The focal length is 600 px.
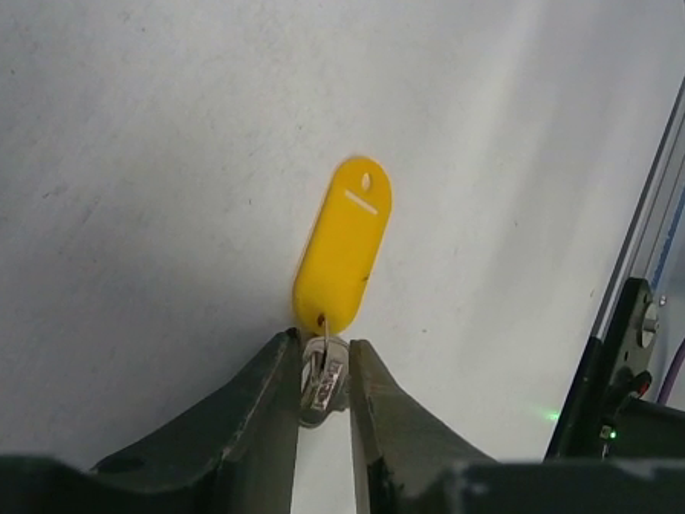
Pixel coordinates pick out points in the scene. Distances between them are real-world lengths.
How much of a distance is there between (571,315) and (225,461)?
258 millimetres

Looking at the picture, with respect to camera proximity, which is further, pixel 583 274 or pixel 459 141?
pixel 583 274

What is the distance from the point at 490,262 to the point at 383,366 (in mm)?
118

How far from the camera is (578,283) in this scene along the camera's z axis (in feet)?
0.98

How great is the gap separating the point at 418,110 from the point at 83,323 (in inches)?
4.46

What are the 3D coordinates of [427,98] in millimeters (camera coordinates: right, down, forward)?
(26, -47, 183)

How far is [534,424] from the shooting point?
283 mm

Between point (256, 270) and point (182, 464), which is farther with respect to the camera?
point (256, 270)

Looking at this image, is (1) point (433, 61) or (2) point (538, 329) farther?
(2) point (538, 329)

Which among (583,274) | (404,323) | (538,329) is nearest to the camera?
(404,323)

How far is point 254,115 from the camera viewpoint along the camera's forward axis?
13.5 cm

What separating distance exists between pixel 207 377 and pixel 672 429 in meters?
0.28

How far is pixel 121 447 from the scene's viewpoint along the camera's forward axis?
0.397 ft

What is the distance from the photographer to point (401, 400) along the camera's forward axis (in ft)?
0.33

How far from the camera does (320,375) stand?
0.16m

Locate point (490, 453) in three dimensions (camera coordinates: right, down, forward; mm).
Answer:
(63, 83, 252)

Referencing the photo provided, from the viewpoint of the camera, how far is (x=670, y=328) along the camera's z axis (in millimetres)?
452

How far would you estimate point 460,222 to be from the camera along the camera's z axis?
0.679 ft

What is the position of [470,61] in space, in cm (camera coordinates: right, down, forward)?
(4.2, -6.3, 19.8)

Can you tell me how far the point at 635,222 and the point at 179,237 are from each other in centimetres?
31.8

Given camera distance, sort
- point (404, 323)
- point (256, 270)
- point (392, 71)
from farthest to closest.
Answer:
point (404, 323)
point (392, 71)
point (256, 270)

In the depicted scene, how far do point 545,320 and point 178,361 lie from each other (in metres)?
0.20

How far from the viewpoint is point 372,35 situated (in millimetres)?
160
